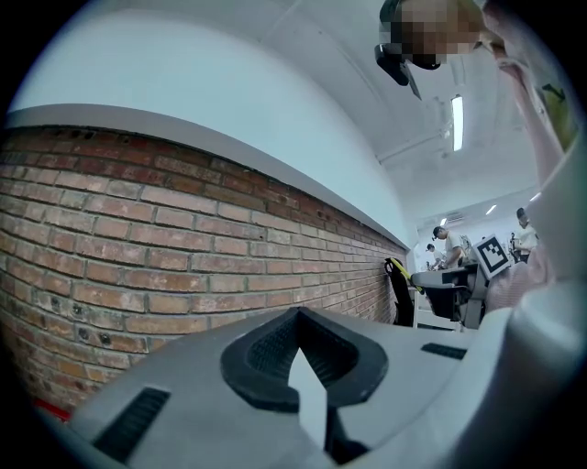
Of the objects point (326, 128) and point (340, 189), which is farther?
point (326, 128)

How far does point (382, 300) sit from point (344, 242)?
34.35 inches

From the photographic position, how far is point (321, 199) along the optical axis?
2.311ft

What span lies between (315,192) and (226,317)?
0.615m

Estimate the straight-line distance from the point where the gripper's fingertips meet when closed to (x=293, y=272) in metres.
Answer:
0.452

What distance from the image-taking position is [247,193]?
49.2cm

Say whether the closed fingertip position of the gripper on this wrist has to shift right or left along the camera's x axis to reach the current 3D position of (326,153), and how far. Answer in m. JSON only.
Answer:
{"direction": "right", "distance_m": 0.162}

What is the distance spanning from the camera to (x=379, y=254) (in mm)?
1302

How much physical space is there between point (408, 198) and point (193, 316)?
13.155 ft

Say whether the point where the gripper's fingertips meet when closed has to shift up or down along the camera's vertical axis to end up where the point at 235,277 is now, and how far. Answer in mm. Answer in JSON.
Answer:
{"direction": "down", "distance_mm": 73}

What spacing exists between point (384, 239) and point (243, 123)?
5.934 ft

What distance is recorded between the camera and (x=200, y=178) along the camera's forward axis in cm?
38.5

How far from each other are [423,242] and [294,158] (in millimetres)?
6915

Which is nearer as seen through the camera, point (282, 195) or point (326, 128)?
point (282, 195)

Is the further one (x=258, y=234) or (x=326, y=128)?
(x=326, y=128)

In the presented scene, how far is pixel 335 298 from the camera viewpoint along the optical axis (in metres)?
0.693

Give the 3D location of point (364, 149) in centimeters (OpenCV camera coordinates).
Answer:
(87.1, -109.2, 146.0)

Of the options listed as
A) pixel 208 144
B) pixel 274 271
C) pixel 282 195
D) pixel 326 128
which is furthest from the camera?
pixel 326 128

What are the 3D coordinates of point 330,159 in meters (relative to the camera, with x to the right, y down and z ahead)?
(0.198, -0.429, 0.700)

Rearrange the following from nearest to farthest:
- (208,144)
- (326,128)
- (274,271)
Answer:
(208,144) < (274,271) < (326,128)

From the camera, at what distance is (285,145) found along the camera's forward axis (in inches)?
18.75

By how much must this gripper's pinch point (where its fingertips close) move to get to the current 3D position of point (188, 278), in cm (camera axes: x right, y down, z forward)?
(-29.9, 6.3, 20.6)

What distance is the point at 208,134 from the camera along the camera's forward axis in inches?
11.99

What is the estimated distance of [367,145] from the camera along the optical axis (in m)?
1.723

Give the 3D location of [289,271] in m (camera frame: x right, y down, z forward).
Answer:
(-0.022, 0.140, 0.542)

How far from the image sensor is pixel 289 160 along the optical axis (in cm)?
46.8

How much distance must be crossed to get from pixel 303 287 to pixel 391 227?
1347mm
